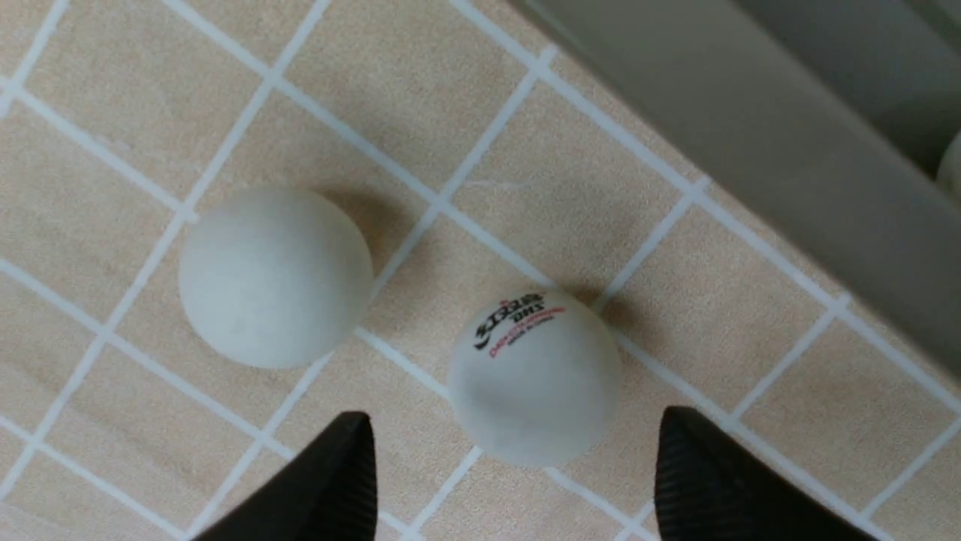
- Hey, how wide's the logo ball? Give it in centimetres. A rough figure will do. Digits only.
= 4
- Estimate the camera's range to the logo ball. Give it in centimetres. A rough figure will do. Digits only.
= 14
